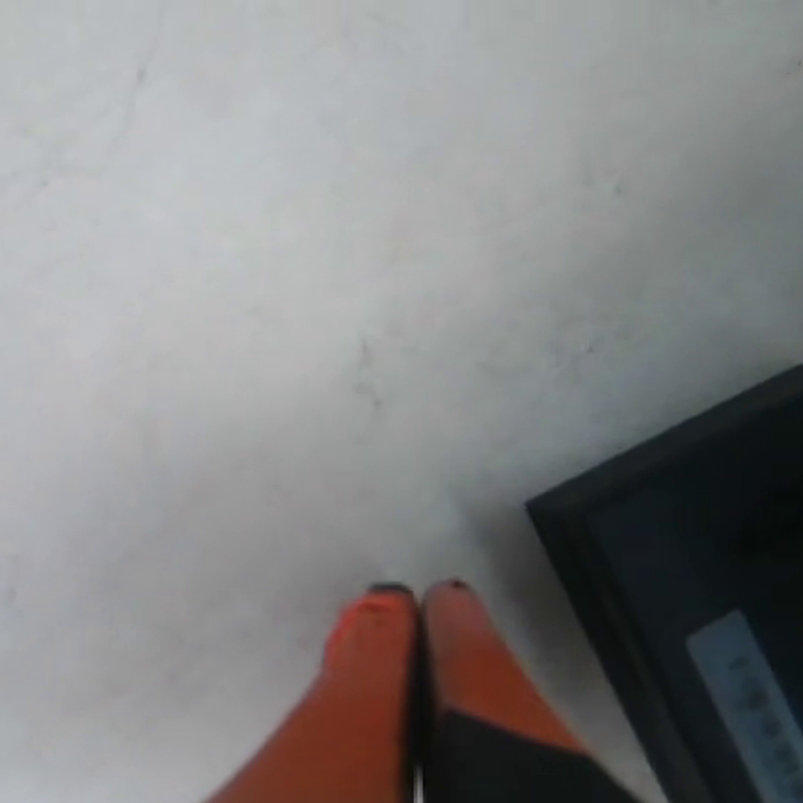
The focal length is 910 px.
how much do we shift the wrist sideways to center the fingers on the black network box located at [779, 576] Right by 4.9 cm
